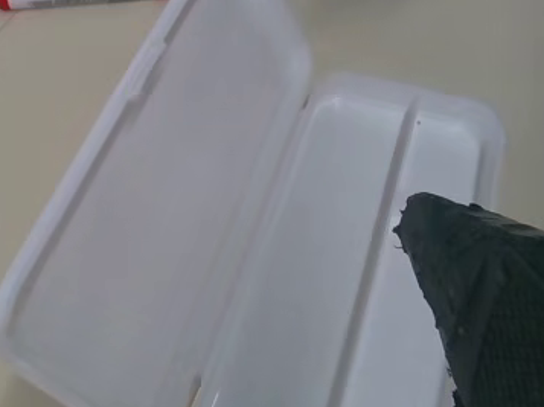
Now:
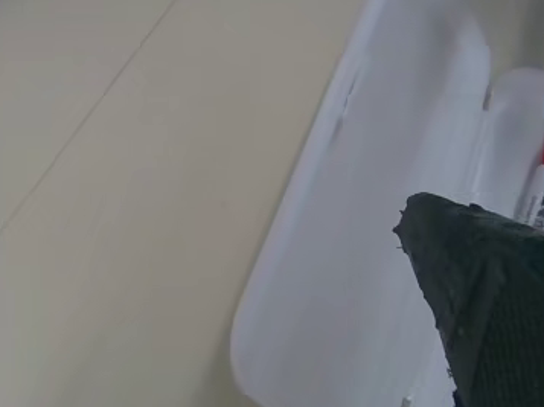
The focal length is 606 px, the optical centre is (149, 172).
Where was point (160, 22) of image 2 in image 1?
[15, 13]
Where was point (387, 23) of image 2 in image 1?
[191, 17]
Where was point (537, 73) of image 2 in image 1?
[354, 77]
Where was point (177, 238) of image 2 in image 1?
[5, 226]
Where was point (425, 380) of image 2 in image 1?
[223, 362]
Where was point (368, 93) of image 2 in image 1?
[165, 82]
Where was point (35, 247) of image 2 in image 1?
out of view
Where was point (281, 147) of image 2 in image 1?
hidden
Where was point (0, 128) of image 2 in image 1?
out of view
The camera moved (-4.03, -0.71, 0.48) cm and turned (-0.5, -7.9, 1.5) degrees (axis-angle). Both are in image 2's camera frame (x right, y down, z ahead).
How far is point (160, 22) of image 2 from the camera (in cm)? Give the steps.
In image 1: (15, 13)
Lens distortion: small
Corrected for the turn = (15, 13) rotated by (0.5, 7.9, -1.5) degrees = (96, 13)
Parallax in x = 96 − 160 = -64 px
Pixels from centre = 96 − 149 = -53 px
Depth = (focal length × move right − pixels from centre × move ahead) ÷ parallax = (606 × (-4.03) − (-53) × 0.48) ÷ (-64) = (-2442.18 − (-25.44)) ÷ (-64) = -2416.74 ÷ (-64) = 37.8 cm
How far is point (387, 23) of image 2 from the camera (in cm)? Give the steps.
In image 1: (191, 17)
Lens distortion: small
Corrected for the turn = (191, 17) rotated by (0.5, 7.9, -1.5) degrees = (272, 6)
Parallax in x = 272 − 387 = -115 px
Pixels from centre = 272 − 149 = 123 px
Depth = (focal length × move right − pixels from centre × move ahead) ÷ parallax = (606 × (-4.03) − 123 × 0.48) ÷ (-115) = (-2442.18 − 59.04) ÷ (-115) = -2501.22 ÷ (-115) = 21.7 cm
